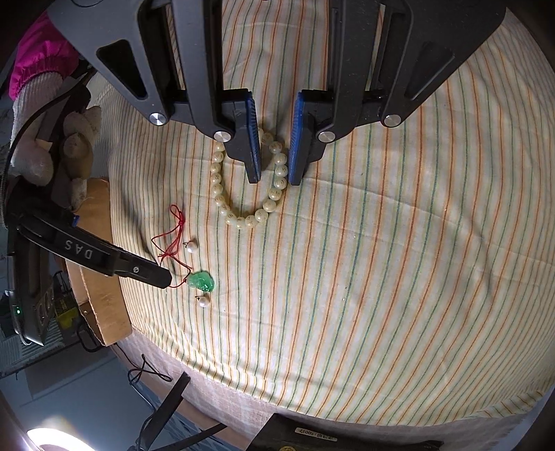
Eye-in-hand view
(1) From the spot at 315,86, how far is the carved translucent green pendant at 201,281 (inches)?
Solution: Approx. 6.4 inches.
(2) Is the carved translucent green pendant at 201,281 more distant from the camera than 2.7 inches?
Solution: Yes.
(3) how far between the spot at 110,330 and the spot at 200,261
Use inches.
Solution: Approx. 9.5 inches.
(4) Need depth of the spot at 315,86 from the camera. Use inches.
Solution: Approx. 4.0 inches.
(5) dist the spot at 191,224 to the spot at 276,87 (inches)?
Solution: Approx. 4.6 inches.
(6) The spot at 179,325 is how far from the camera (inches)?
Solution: Approx. 7.7 inches.
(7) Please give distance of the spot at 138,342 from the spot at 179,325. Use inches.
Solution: Approx. 7.9 inches.
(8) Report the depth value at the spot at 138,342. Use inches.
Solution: Approx. 11.3 inches.
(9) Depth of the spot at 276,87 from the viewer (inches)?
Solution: Approx. 4.4 inches.
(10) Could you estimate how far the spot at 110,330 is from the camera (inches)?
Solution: Approx. 8.9 inches.
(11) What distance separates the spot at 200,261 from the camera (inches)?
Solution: Approx. 6.4 inches.
